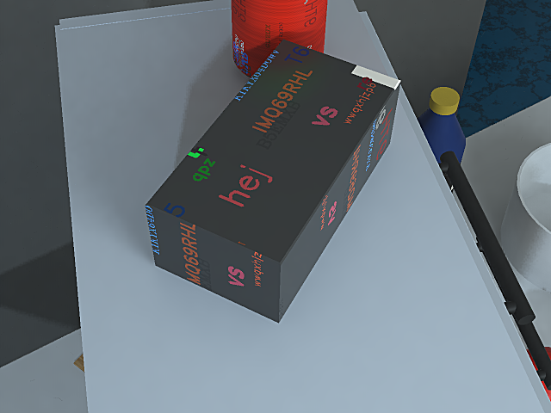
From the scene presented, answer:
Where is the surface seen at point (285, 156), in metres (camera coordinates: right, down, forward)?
(0.005, -0.026, 0.421)

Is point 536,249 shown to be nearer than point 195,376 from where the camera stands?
No

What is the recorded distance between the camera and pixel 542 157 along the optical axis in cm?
99.1

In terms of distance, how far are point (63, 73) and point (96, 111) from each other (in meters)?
0.044

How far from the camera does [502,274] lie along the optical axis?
50.6 cm

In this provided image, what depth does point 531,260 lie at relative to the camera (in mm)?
943

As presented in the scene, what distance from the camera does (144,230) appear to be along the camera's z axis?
0.455 m

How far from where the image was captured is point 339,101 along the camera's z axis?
0.448m

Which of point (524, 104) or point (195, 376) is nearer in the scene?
point (195, 376)

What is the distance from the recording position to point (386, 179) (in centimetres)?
48.2

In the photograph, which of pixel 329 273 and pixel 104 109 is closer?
pixel 329 273

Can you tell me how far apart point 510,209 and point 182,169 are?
25.22 inches

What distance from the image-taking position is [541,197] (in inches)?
41.18

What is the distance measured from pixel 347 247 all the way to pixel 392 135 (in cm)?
9.2

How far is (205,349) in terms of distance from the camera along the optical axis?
408 millimetres

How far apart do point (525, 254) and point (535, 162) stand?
119 millimetres

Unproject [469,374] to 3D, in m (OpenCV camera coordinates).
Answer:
(0.095, 0.082, 0.401)
